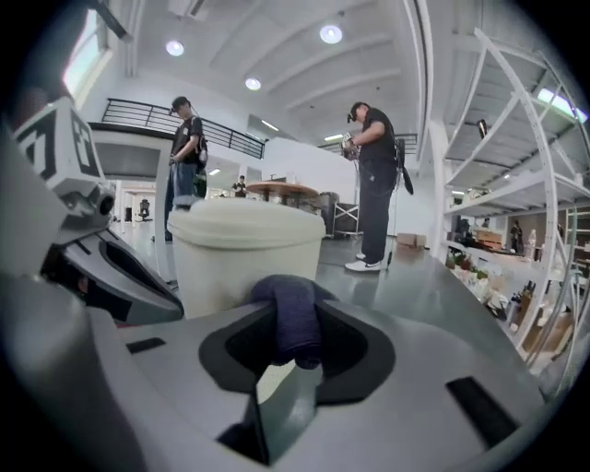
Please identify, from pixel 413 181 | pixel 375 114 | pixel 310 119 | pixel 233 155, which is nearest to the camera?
pixel 375 114

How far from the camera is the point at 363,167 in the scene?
1043 millimetres

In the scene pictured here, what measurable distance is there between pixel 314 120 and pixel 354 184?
5588mm

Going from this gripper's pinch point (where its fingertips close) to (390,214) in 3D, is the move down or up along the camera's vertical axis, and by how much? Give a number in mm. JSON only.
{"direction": "up", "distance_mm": 701}

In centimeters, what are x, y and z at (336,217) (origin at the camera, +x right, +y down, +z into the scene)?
(85.4, -28.8, 278.5)

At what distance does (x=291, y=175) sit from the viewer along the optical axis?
13.717 ft

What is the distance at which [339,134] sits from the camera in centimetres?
698.9

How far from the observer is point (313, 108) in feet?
17.764

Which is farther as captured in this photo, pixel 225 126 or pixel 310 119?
pixel 310 119

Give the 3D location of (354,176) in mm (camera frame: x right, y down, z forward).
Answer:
(1543, -1428, 3341)

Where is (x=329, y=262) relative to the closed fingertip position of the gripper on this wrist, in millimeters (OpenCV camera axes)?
(339, 252, 1207)

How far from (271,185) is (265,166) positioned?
4729 millimetres

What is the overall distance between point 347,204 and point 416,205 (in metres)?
3.717

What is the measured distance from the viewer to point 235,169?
5.496m

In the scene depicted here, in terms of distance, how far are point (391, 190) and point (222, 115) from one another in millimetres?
6537

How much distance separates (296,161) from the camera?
4464 mm

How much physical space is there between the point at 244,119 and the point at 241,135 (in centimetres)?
84.1

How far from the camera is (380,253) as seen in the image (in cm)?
106.5

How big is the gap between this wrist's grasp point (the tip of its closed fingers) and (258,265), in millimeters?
47

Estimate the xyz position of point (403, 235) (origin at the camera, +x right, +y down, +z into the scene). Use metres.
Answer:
(2.117, 0.089, 2.328)

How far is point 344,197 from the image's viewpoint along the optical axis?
3508mm

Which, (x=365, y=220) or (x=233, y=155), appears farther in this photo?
(x=233, y=155)

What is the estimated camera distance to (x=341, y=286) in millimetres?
823

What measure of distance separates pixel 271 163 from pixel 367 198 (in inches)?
201.34

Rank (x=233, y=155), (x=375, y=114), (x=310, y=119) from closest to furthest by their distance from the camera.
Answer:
1. (x=375, y=114)
2. (x=233, y=155)
3. (x=310, y=119)

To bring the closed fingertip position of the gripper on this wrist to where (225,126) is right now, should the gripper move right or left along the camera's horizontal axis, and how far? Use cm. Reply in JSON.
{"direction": "left", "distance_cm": 280.3}
